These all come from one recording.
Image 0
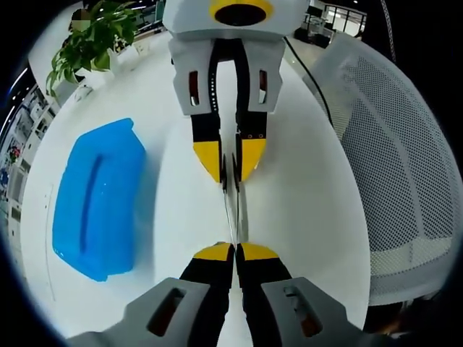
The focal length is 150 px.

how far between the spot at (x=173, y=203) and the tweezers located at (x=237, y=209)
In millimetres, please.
In the real scene, the spot at (x=173, y=203) and the tweezers located at (x=237, y=209) are separated by 65 mm, point to point.
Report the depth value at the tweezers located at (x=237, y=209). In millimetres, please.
Along the camera's viewing axis, the tweezers located at (x=237, y=209) are 143 mm out.
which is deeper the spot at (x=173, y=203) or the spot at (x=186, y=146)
From the camera's viewpoint, the farther of the spot at (x=173, y=203) and the spot at (x=186, y=146) is the spot at (x=186, y=146).
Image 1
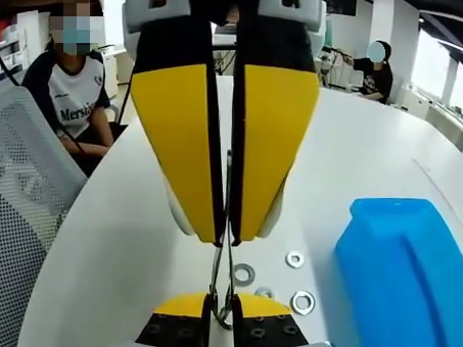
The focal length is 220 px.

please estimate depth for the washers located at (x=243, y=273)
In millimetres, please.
The z-distance from the camera to the washers located at (x=243, y=273) is 151 mm.
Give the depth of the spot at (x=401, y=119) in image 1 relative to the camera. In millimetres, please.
The camera depth at the spot at (x=401, y=119) in image 1 is 584 mm.
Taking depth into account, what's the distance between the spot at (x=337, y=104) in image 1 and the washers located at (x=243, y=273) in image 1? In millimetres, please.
The vector from the spot at (x=337, y=104) in image 1 to the washers located at (x=243, y=273) in image 1 has a length of 565 mm.
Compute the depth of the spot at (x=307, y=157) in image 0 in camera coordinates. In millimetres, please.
The spot at (x=307, y=157) in image 0 is at a depth of 170 mm.
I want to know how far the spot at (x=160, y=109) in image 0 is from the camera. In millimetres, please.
Relative to the camera, the spot at (x=160, y=109) in image 0 sits at a depth of 215 mm.
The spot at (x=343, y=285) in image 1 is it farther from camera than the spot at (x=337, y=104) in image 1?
Nope.
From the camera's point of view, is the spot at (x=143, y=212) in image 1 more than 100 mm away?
Yep.
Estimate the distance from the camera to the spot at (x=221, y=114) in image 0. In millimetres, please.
Relative to the camera, the spot at (x=221, y=114) in image 0 sits at a depth of 204 mm.
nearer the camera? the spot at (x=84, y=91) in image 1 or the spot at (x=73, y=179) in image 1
Between the spot at (x=84, y=91) in image 1 and the spot at (x=73, y=179) in image 1, the one that comes first in depth is the spot at (x=73, y=179) in image 1.
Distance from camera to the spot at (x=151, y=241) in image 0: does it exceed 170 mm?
Nope.
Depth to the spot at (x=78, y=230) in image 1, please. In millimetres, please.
The camera sees the spot at (x=78, y=230) in image 1 at a depth of 168 mm.
